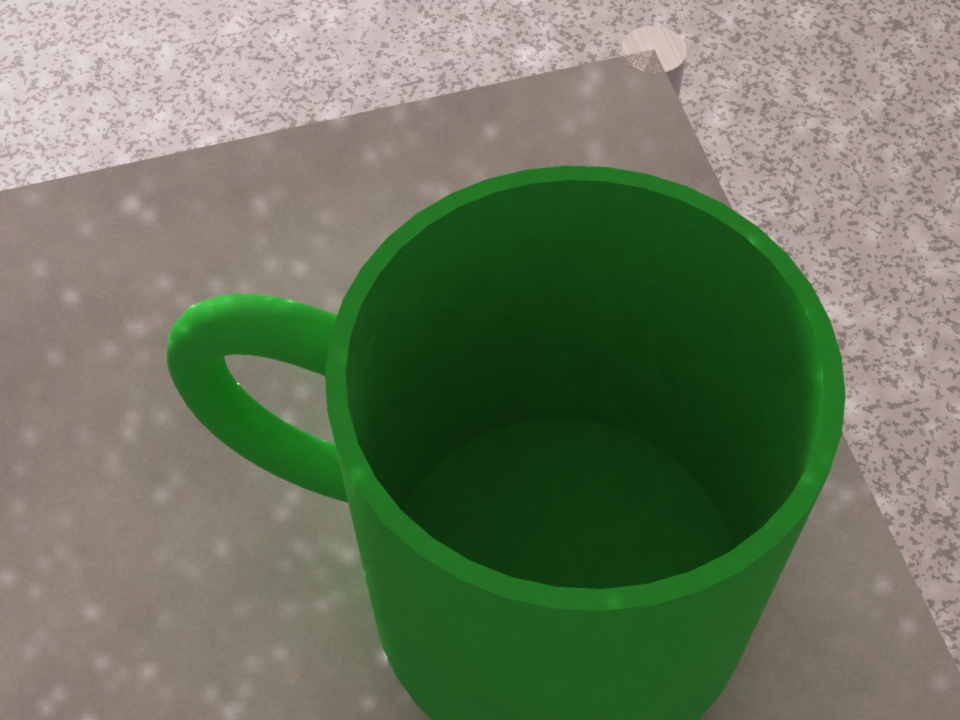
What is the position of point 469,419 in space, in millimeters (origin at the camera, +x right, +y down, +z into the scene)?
(-2, 12, 262)

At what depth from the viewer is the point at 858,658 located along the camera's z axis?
0.815 feet

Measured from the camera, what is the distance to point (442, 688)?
21.9 centimetres

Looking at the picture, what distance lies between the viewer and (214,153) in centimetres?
31.8

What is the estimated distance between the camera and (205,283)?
29.7cm

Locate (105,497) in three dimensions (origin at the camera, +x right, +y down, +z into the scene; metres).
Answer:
(-0.078, 0.029, 0.269)

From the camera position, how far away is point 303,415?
27.8 centimetres

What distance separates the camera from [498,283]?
22.7 cm

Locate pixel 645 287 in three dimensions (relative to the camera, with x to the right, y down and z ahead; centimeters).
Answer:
(2.9, -1.3, 22.7)

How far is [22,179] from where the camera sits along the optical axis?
3.778 ft

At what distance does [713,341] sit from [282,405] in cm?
10.0

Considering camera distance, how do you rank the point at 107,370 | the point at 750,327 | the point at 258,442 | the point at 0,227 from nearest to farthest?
the point at 750,327 < the point at 258,442 < the point at 107,370 < the point at 0,227

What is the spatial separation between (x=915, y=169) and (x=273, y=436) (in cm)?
101.3

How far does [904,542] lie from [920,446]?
0.084m

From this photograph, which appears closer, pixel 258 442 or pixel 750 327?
pixel 750 327

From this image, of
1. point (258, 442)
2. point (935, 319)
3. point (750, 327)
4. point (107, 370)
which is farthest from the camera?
point (935, 319)

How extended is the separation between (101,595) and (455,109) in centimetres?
14.6

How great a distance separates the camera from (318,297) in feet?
0.966

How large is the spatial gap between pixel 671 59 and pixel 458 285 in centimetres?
13.9

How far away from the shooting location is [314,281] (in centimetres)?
29.7

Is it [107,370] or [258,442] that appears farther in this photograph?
[107,370]

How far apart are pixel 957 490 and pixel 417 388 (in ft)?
2.744
